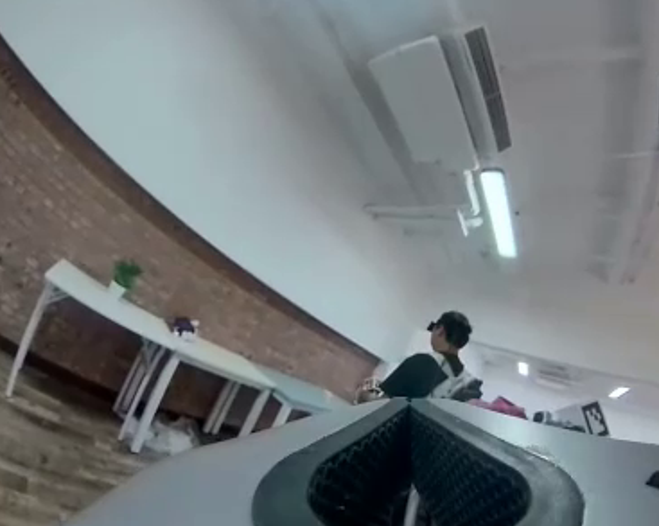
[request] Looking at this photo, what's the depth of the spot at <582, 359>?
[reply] 2329 millimeters
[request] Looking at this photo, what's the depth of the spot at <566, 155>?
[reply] 1821 millimeters
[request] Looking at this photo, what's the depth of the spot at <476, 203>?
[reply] 2173 millimeters
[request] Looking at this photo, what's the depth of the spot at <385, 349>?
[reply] 3893 millimeters
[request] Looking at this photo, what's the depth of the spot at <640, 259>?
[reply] 1892 millimeters
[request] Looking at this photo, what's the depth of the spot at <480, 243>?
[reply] 2851 millimeters
